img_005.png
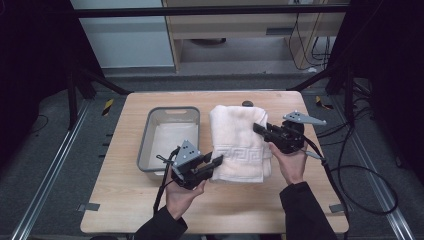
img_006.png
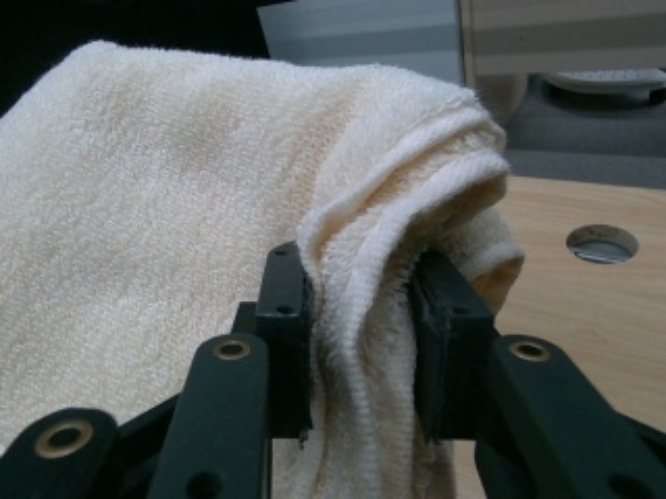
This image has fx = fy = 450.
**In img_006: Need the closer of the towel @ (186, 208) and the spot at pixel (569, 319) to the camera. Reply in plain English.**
That's the towel @ (186, 208).

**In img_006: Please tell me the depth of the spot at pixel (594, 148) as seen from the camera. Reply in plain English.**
About 145.7cm from the camera.

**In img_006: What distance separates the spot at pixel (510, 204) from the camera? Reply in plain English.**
That's 43.7cm.

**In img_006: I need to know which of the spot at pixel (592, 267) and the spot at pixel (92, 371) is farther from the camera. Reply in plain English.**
The spot at pixel (592, 267) is deeper.

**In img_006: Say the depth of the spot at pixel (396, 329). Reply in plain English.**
Roughly 7.9cm from the viewpoint.

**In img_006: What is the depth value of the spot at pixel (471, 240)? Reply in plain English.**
9.3cm, roughly.

